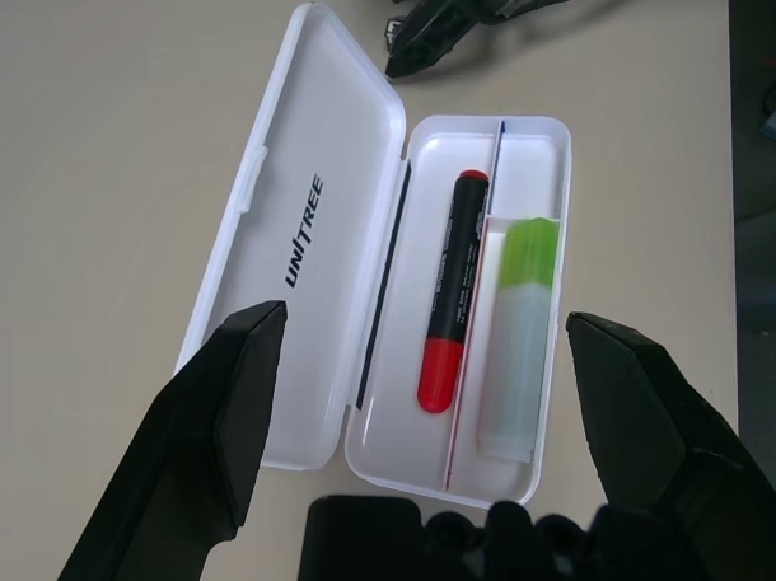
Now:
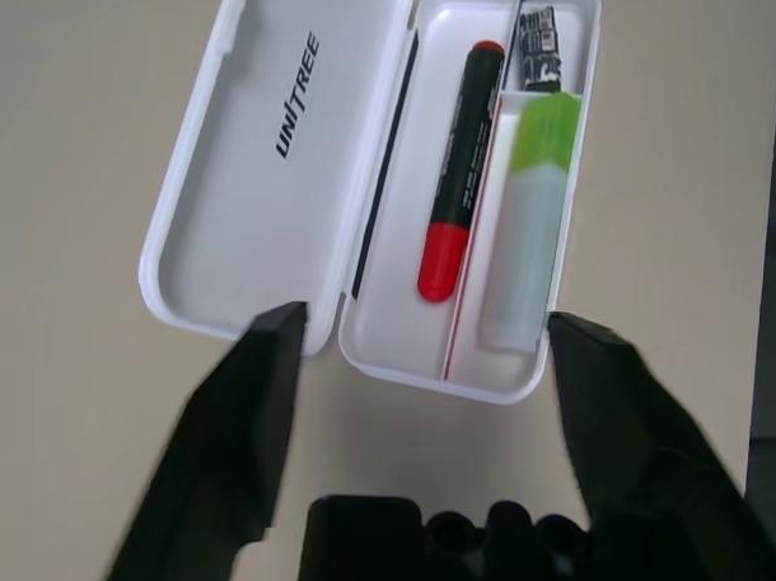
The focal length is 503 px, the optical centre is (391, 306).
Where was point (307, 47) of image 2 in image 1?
[312, 188]
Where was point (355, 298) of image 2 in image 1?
[359, 409]
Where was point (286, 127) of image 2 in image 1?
[295, 260]
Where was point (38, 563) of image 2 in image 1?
out of view
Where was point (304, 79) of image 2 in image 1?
[310, 216]
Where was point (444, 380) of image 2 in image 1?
[446, 491]
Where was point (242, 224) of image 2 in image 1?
hidden
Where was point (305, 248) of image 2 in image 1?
[312, 367]
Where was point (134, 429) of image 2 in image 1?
hidden
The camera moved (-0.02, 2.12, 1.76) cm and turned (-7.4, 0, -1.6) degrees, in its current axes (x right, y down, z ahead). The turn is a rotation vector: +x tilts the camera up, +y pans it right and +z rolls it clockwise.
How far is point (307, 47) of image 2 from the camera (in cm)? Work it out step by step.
In image 1: (312, 188)
Lens distortion: small
Corrected for the turn = (312, 188) rotated by (7.4, 0, 1.6) degrees = (313, 115)
Disparity in y = 115 - 47 = 68 px
Pixels from centre = 115 - 306 = -191 px
Depth = (focal length · move down - pixels from centre · move ahead) / disparity = (503 · 2.12 - (-191) · 1.76) / 68 = (1066.36 - (-336.16)) / 68 = 1402.52 / 68 = 20.6 cm
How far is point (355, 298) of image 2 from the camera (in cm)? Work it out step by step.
In image 1: (359, 409)
Lens distortion: small
Corrected for the turn = (359, 409) rotated by (7.4, 0, 1.6) degrees = (358, 342)
Disparity in y = 342 - 298 = 44 px
Pixels from centre = 342 - 306 = 36 px
Depth = (focal length · move down - pixels from centre · move ahead) / disparity = (503 · 2.12 - 36 · 1.76) / 44 = (1066.36 - 63.36) / 44 = 1003 / 44 = 22.8 cm
